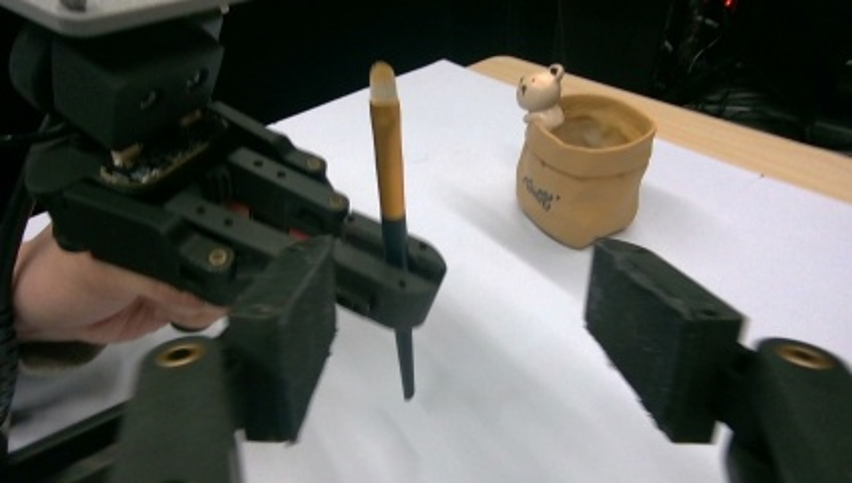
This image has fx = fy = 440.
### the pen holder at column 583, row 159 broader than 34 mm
yes

